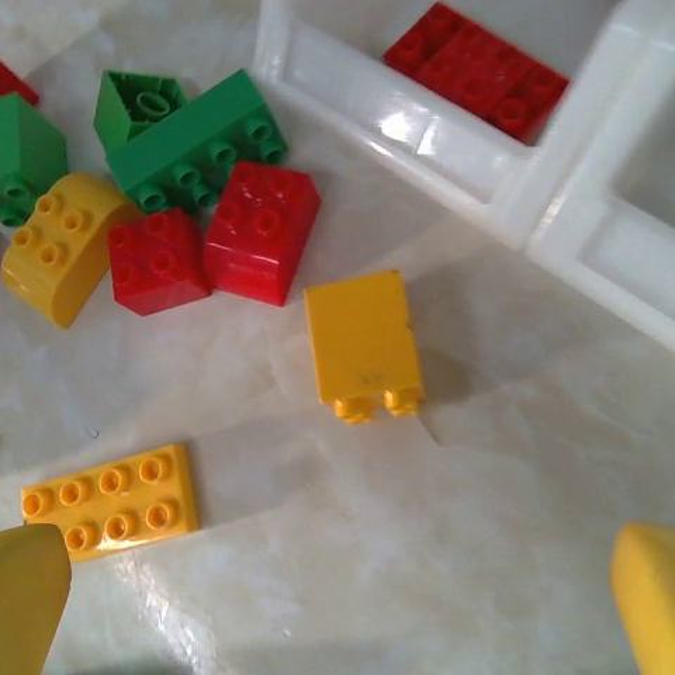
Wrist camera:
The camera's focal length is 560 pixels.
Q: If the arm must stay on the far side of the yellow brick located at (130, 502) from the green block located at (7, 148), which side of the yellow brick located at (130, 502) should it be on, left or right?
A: right
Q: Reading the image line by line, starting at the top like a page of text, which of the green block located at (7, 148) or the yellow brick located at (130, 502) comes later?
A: the yellow brick
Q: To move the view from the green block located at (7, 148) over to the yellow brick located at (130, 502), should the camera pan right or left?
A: right
